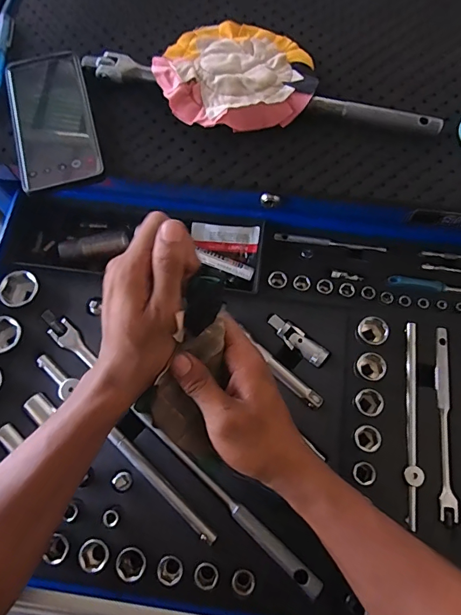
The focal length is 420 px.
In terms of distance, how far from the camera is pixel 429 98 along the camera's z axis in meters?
0.438

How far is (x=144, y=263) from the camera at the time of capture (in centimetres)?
30.0

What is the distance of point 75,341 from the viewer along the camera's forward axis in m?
0.438

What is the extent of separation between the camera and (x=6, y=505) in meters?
0.296

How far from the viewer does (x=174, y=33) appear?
0.479 meters

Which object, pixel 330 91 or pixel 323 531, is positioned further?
pixel 330 91

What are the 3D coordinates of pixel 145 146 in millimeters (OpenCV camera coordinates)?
(-85, -162, 425)

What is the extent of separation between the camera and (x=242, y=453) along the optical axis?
31.4 centimetres

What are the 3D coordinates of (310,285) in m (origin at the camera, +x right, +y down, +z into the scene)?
(0.085, -0.023, 0.448)

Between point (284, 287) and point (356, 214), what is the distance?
0.336 ft

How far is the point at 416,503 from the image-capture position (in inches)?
15.07

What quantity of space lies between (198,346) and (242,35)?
0.364 m

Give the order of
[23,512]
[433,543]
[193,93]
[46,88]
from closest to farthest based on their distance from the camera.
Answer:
[23,512], [433,543], [193,93], [46,88]

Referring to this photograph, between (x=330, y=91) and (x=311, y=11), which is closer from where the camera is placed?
(x=330, y=91)

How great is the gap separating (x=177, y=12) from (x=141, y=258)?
1.177 feet

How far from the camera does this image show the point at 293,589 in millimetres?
358

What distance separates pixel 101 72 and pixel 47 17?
129mm

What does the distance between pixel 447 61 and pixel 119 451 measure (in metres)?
0.530

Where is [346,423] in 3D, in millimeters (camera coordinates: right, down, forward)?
(111, 110, 404)

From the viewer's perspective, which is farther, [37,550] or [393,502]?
[393,502]

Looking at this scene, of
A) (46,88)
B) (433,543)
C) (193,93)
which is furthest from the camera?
(46,88)

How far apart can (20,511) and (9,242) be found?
29.3 cm

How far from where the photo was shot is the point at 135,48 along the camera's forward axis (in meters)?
0.473
